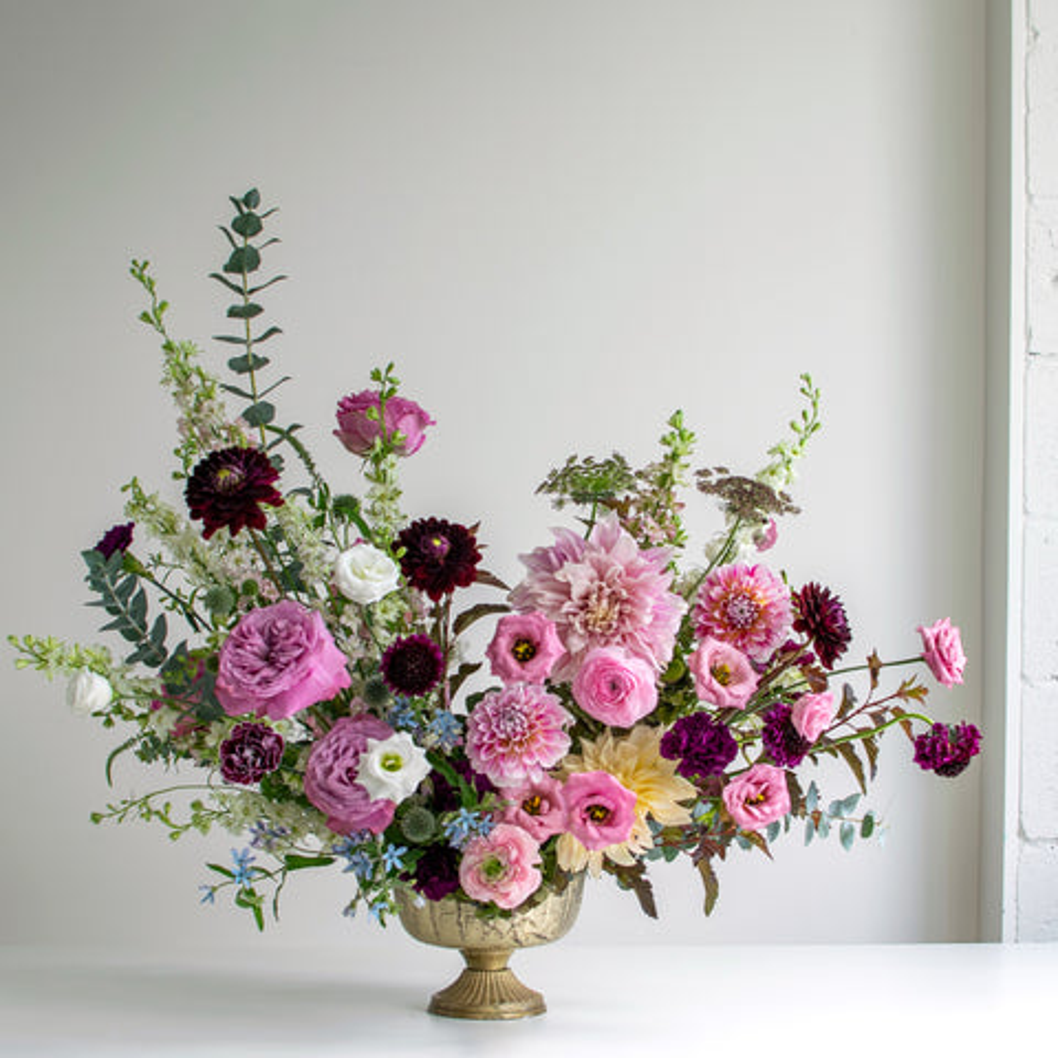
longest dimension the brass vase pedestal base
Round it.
0.1 meters.

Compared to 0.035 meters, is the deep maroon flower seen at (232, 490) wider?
Yes.

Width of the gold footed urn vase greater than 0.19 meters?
No.

